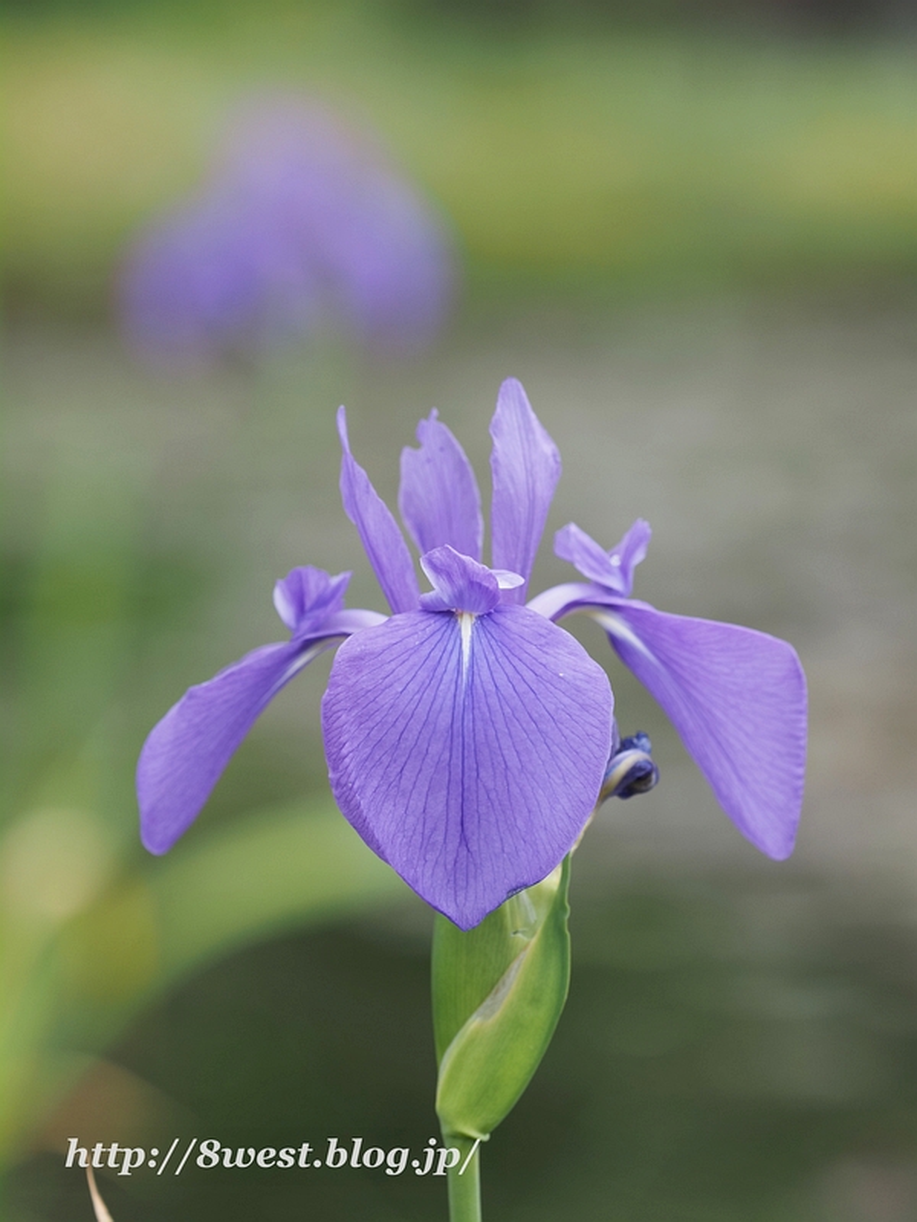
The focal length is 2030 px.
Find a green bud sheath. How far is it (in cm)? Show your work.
Position in the image: (497, 1004)
Edges: (457, 1135), (567, 857)
Apparent span = sqrt((567 - 457)**2 + (1135 - 857)**2) = 299 px
True span ~ 4.9 cm
Distance from the camera = focal length * true span / apparent span = 2030 * 4.9 / 299 = 33.3 cm
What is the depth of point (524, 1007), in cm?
33.0
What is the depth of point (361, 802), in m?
0.292
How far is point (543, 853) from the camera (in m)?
0.290
